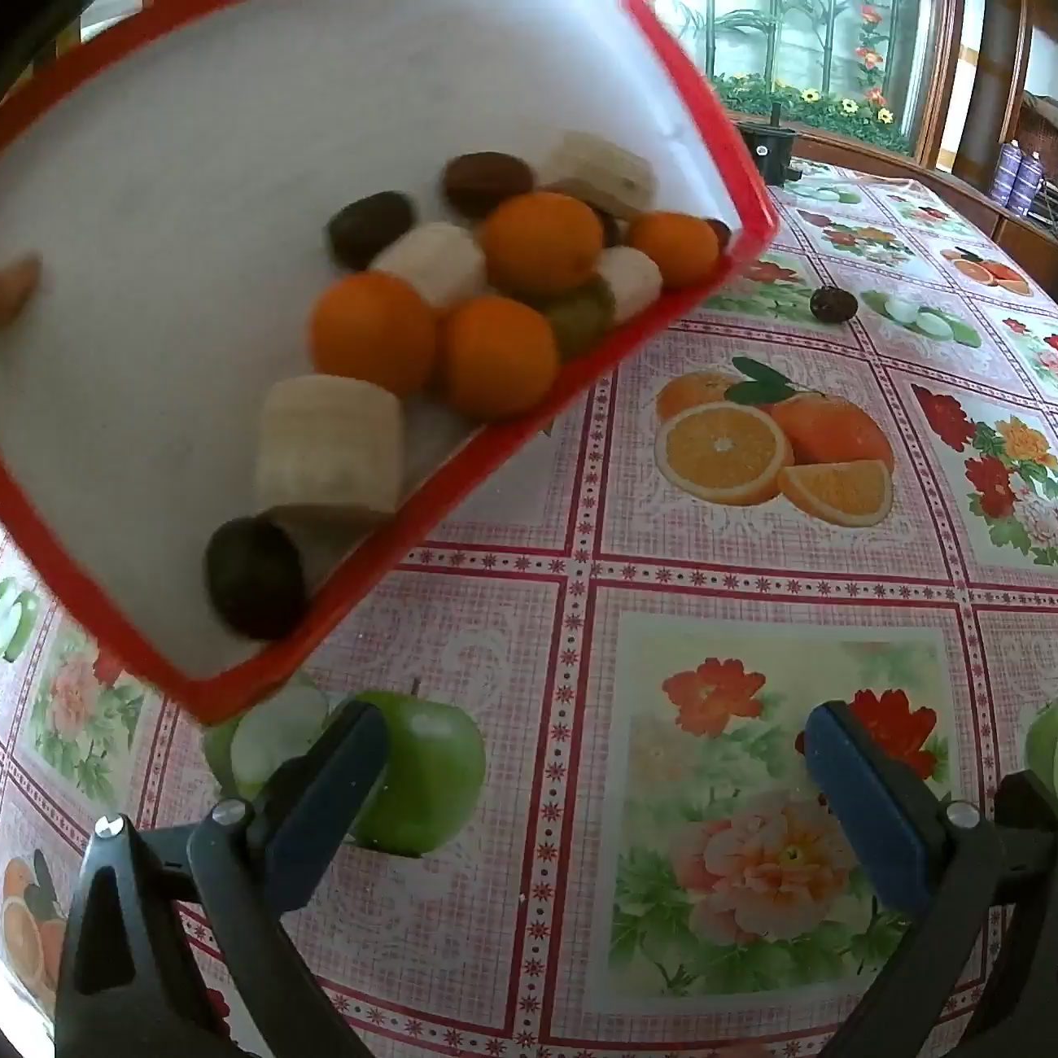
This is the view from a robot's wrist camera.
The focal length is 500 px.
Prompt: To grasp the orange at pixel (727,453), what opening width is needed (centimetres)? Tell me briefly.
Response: Somewhere near 4.3 cm.

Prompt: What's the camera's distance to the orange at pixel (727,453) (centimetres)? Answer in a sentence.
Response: That's 15.7 cm.

